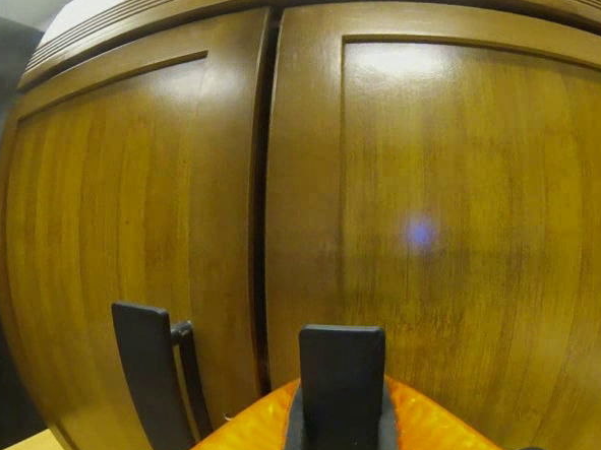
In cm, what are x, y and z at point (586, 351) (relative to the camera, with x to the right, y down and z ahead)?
(15.7, 7.9, 11.4)

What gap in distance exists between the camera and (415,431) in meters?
0.09

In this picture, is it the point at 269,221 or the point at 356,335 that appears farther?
the point at 269,221

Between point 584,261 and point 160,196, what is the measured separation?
22.8 centimetres

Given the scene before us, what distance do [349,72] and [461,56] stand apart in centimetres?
5.9

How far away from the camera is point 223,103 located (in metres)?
0.15

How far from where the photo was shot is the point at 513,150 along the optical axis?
125 mm

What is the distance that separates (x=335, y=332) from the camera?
11.0 cm

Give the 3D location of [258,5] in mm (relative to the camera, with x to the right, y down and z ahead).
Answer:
(-29, -145, 148)

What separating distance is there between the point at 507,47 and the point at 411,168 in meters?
0.10

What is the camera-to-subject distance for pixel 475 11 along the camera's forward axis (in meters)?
0.12

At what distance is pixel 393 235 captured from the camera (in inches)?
5.47

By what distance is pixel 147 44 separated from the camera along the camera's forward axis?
16.8 cm

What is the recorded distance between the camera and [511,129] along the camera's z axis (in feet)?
0.41

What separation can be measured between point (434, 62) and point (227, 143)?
0.11 metres

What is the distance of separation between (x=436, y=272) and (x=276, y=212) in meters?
0.08

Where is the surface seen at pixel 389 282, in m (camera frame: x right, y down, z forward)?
(0.040, 0.029, 0.140)

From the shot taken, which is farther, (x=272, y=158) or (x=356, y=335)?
(x=272, y=158)

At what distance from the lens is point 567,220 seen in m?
0.12

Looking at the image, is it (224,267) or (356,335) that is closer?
(356,335)

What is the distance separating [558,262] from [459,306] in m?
0.06
